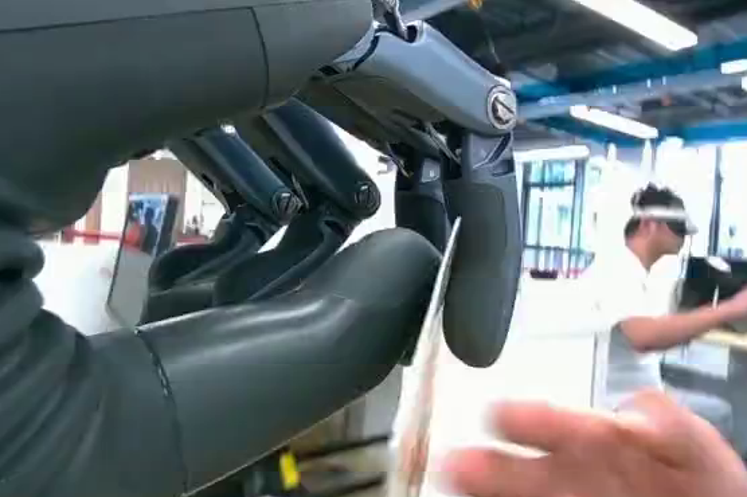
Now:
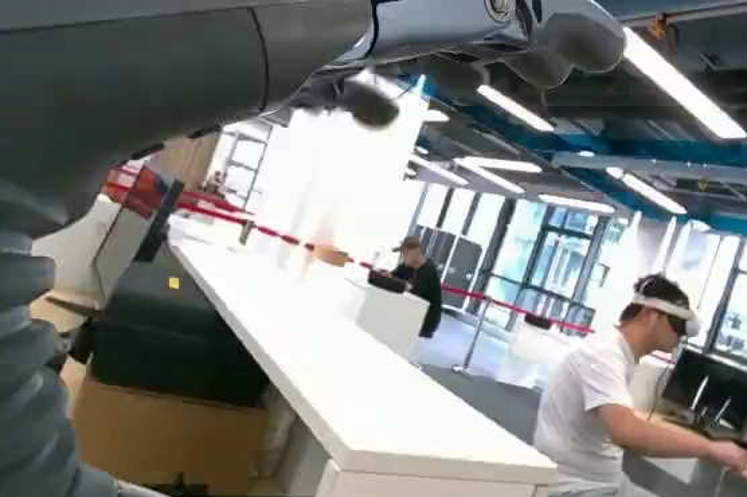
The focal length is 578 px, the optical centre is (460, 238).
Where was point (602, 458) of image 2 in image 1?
[639, 369]
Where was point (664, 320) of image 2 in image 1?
[663, 226]
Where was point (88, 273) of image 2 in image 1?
[105, 317]
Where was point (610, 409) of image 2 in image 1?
[632, 320]
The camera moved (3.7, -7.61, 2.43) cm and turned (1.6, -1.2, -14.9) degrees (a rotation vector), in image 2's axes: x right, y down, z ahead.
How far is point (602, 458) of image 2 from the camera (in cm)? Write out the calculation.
Same point in image 1: (639, 369)
Lens distortion: small
Without the rotation = (639, 369) rotated by (-1.6, 1.2, 14.9) degrees = (611, 431)
Disparity in y = 431 - 458 = -27 px
Pixels from centre = 431 - 238 = 193 px
Depth = (focal length × move down - pixels from centre × move ahead) / disparity = (578 × (-7.61) - 193 × 2.43) / (-27) = (-4398.58 - 468.99) / (-27) = -4867.57 / (-27) = 180.3 cm
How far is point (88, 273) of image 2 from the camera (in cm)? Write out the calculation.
Same point in image 1: (105, 317)
Lens distortion: small
Without the rotation = (105, 317) rotated by (-1.6, 1.2, 14.9) degrees = (110, 241)
Disparity in y = 241 - 273 = -32 px
Pixels from centre = 241 - 238 = 3 px
Depth = (focal length × move down - pixels from centre × move ahead) / disparity = (578 × (-7.61) - 3 × 2.43) / (-32) = (-4398.58 - 7.29) / (-32) = -4405.87 / (-32) = 137.7 cm
